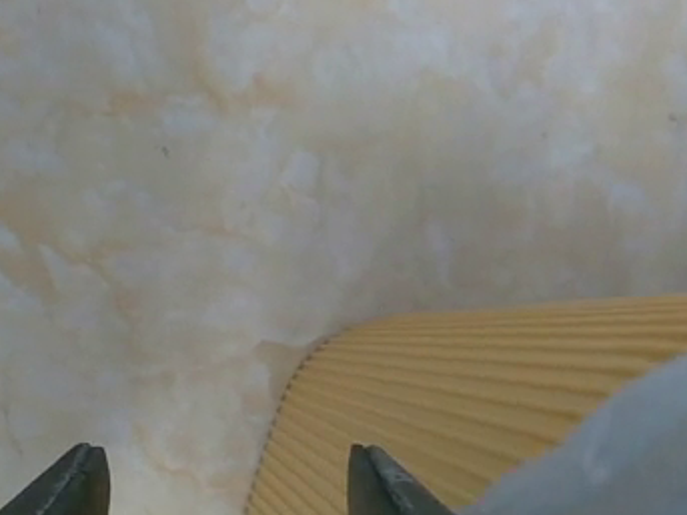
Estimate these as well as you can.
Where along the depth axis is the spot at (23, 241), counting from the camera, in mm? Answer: 308 millimeters
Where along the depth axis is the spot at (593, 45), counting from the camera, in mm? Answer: 394 millimeters
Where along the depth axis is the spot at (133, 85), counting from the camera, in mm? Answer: 324 millimeters
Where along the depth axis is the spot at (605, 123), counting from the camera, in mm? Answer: 396 millimeters
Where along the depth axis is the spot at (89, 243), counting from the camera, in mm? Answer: 317 millimeters
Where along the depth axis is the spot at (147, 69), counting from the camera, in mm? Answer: 326 millimeters
